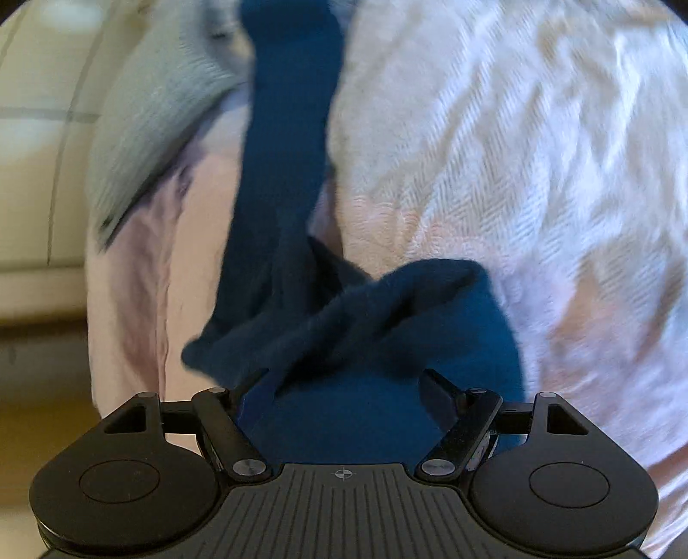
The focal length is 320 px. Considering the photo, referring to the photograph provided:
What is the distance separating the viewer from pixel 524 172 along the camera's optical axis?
0.17m

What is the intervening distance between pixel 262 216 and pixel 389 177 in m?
0.16

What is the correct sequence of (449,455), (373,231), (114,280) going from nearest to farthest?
(449,455)
(373,231)
(114,280)

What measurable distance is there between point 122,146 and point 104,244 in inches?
7.88

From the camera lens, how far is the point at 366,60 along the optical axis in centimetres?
23.0

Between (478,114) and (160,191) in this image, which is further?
(160,191)

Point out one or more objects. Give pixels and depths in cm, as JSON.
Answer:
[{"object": "white textured cover", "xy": [516, 150], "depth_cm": 17.1}]

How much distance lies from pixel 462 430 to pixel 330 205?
236mm

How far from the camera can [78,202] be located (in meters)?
1.33

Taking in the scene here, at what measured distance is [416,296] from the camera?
18.7 centimetres

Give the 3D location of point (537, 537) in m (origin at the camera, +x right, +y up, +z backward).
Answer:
(0.032, -0.039, -0.034)

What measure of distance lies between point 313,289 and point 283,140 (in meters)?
0.16

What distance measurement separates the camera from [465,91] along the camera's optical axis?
183 mm

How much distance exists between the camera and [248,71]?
1.069 feet

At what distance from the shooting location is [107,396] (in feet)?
1.86

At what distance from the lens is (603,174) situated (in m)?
0.14

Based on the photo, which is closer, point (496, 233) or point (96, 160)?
point (496, 233)

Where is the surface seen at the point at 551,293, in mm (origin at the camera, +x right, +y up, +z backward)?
(129, 2, -169)
